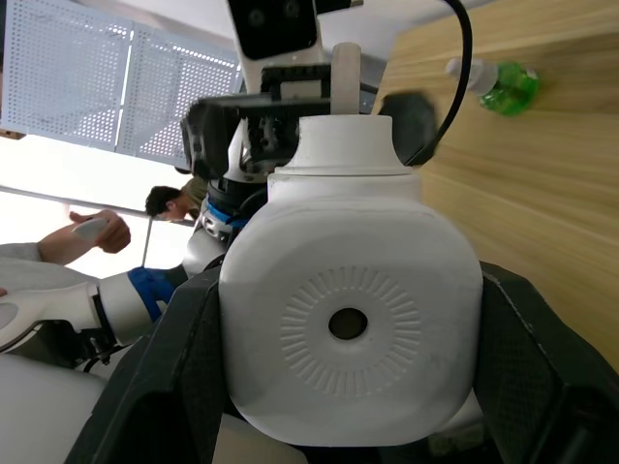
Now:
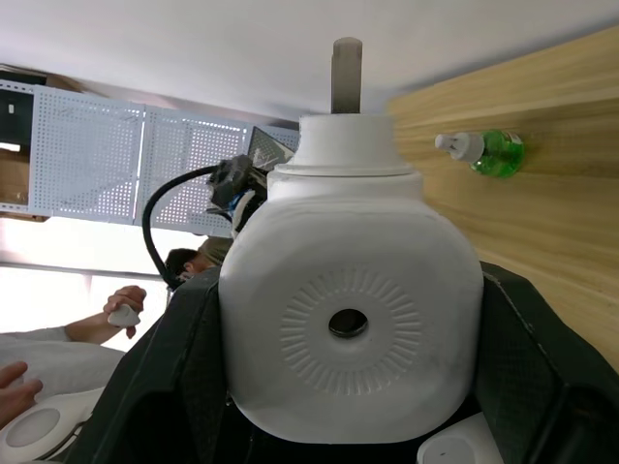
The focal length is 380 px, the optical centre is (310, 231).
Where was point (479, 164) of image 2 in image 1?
[487, 98]
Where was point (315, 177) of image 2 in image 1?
moved
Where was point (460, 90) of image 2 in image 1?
[477, 23]
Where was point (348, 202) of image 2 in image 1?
moved
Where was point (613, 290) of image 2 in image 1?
[611, 231]
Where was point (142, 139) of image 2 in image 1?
[129, 61]
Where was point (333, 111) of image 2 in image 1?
on the gripper
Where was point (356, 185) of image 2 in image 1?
moved
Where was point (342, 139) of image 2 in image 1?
moved
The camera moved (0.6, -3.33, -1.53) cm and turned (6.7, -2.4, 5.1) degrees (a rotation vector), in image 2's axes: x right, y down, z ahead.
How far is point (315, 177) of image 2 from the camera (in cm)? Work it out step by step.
Same point in image 1: it moved, so can't triangulate
Estimated depth: about 7.8 cm
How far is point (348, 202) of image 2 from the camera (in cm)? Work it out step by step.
Same point in image 1: it moved, so can't triangulate
Estimated depth: about 7.6 cm
